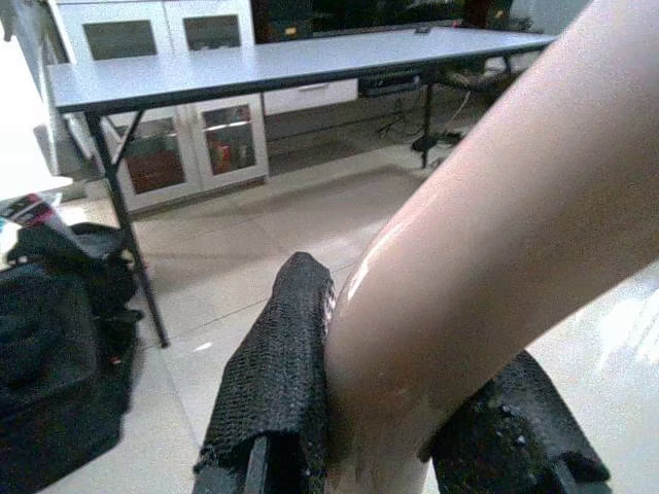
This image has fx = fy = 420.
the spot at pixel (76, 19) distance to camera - 54 in.
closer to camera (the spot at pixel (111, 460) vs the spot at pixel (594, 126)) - The spot at pixel (594, 126).
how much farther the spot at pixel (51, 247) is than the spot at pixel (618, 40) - 40 in.
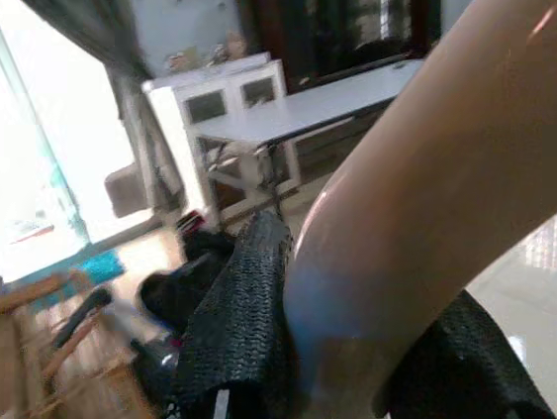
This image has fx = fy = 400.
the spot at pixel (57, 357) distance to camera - 35 in.
